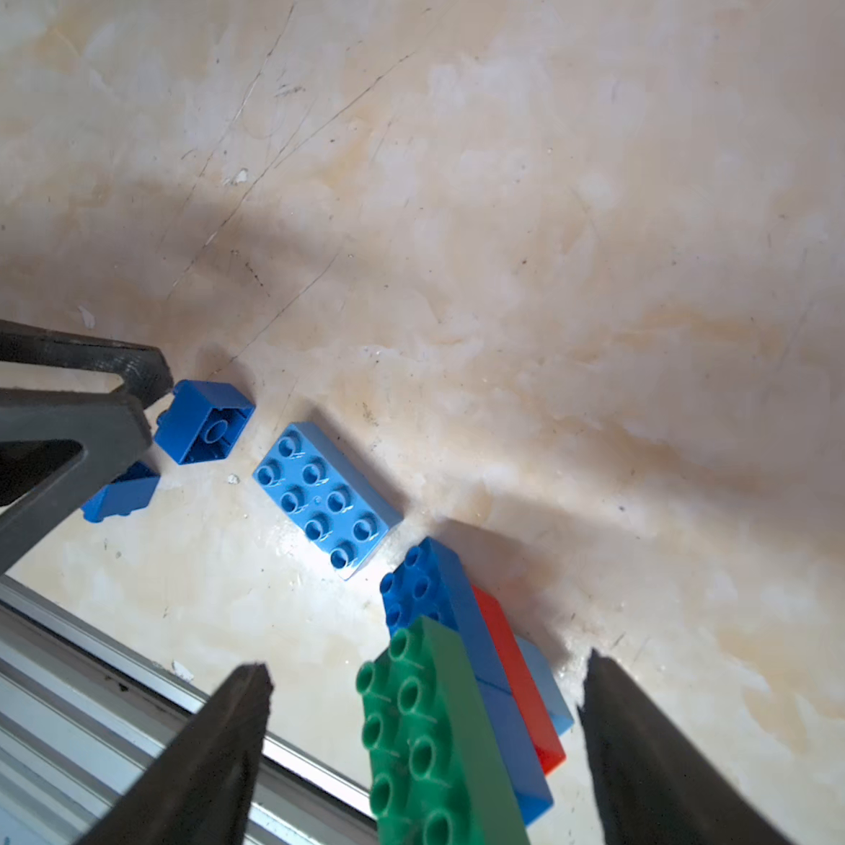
Are my finger tips less than 10 cm off from the green brick located at 445,809? Answer yes or no. yes
